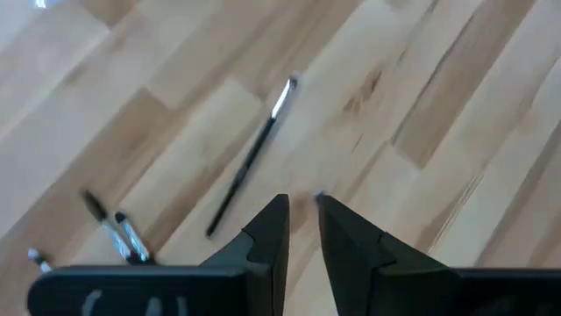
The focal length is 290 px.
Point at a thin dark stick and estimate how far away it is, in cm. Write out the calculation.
Position in the image: (291, 84)
Edges: (209, 235), (295, 77)
Span in the image = √((295 - 209)² + (235 - 77)²) = 180 px
Real span ≈ 14.1 cm
Depth = focal length × real span / span in the image = 290 × 14.1 / 180 = 22.7 cm
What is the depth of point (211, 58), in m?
0.221
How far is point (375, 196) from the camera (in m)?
0.237
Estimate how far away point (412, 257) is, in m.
0.062
